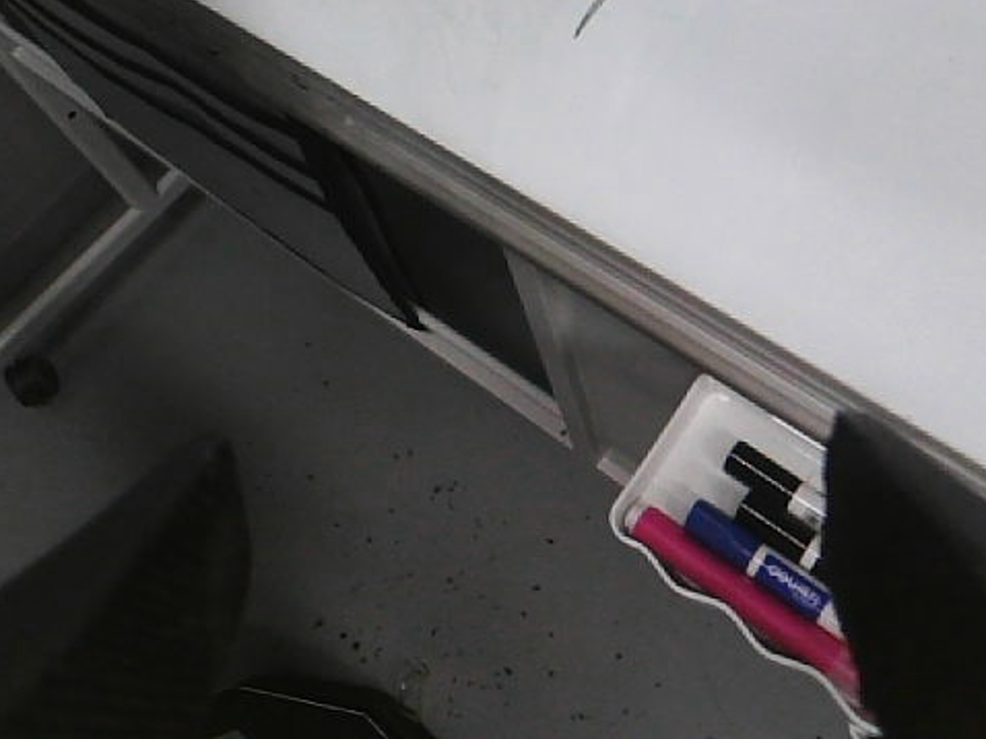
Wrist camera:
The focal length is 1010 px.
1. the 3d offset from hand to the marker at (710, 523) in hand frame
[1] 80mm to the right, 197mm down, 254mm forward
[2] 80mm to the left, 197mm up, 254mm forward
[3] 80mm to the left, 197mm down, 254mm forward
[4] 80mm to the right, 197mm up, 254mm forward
1
